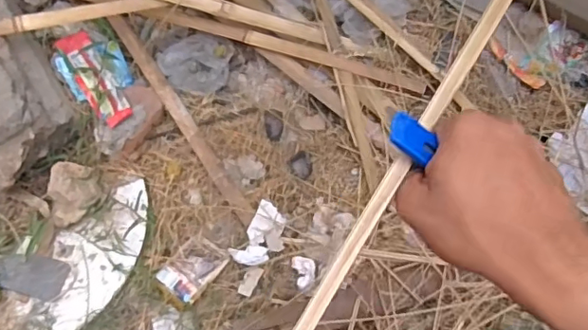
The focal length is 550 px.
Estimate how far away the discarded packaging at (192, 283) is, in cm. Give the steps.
Opposite edges: (227, 258), (186, 303)
Real size ≈ 9.2 cm
Size in pixels = √((227 − 186)² + (303 − 258)²) = 61 px
Distance = focal length × real size ÷ size in pixels = 550 × 9.2 ÷ 61 = 83.0 cm
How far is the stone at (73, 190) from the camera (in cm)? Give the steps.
Opposite edges: (65, 161), (65, 227)
Real size ≈ 10.2 cm
Size in pixels = 227 − 161 = 66 px
Distance = focal length × real size ÷ size in pixels = 550 × 10.2 ÷ 66 = 85.0 cm
